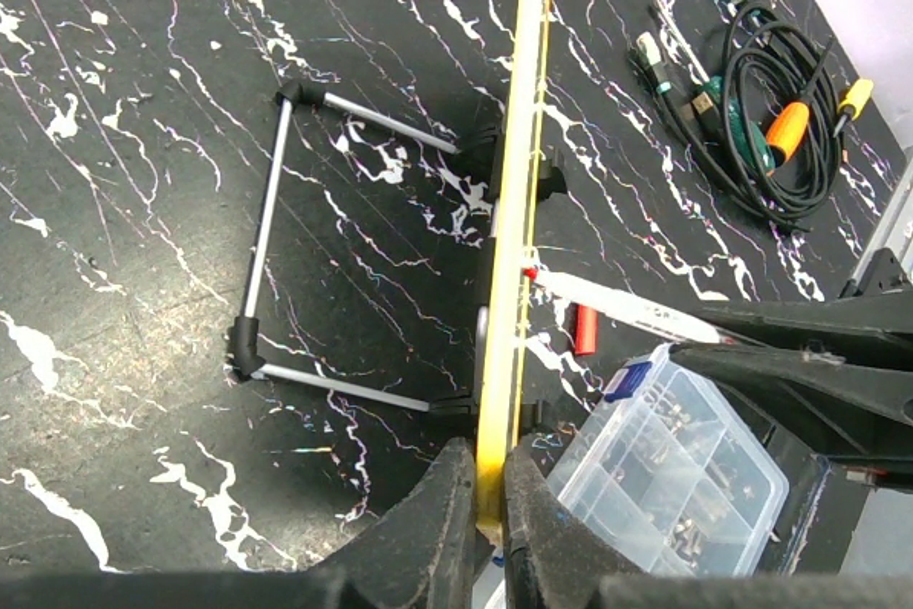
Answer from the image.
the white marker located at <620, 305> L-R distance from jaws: right: 4.4 centimeters
